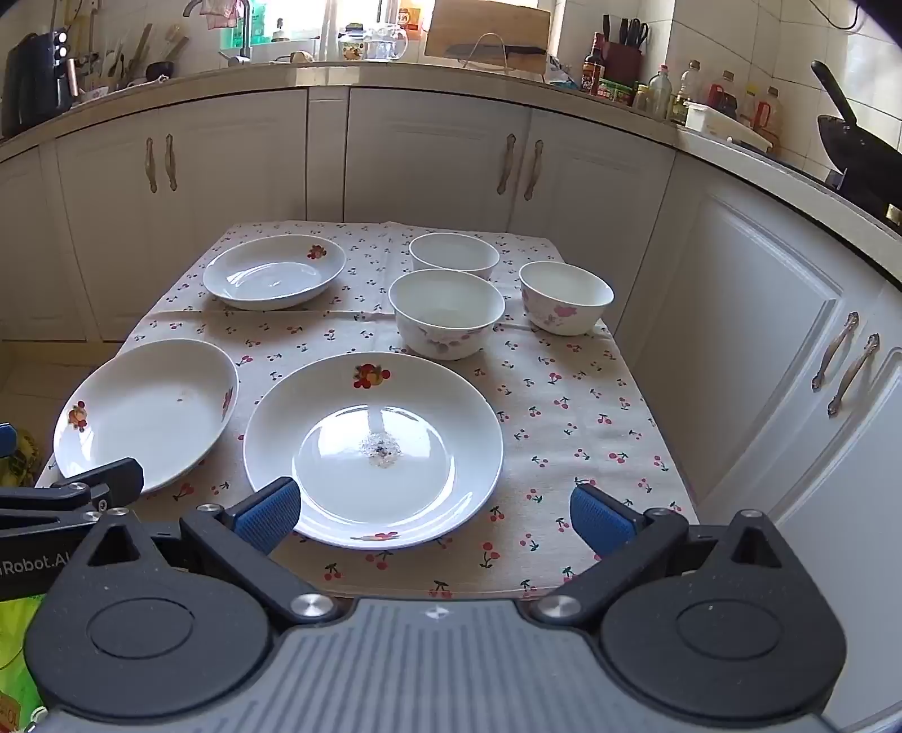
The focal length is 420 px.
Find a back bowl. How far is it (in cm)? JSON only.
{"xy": [453, 254], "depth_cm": 52.0}
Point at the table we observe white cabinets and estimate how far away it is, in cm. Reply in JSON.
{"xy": [433, 151], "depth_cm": 78.4}
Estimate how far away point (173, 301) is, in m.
0.443
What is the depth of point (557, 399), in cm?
37.3
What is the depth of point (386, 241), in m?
0.603
